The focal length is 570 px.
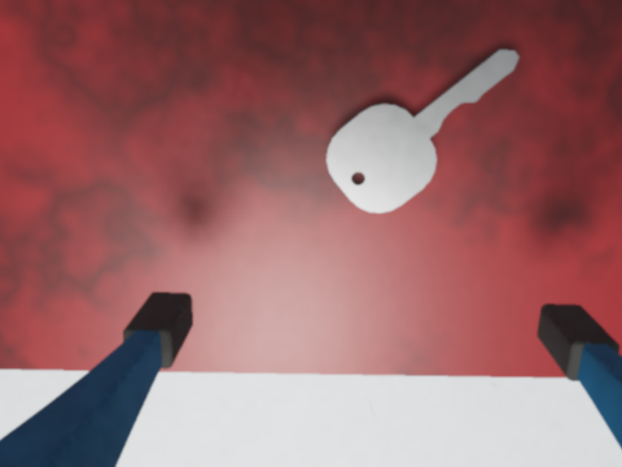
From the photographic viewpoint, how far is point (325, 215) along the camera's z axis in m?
0.167

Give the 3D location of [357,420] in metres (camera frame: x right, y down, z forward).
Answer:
(0.015, 0.063, 0.191)

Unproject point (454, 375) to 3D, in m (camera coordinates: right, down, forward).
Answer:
(0.047, 0.046, 0.184)

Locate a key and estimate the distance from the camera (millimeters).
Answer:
(402, 140), 156 millimeters

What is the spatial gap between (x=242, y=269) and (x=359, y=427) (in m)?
0.068

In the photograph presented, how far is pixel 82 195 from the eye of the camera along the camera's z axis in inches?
6.57

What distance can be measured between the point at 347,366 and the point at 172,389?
2.28 inches

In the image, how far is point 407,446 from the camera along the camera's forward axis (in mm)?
194

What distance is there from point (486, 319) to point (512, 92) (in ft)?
0.227

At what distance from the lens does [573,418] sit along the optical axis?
0.188 meters

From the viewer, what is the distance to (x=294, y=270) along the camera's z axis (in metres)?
0.173

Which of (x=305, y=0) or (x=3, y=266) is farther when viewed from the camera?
(x=3, y=266)

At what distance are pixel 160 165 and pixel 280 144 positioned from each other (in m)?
0.035

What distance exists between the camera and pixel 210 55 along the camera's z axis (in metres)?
0.153

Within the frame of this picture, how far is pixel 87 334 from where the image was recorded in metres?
0.182

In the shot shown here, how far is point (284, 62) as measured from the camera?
153mm
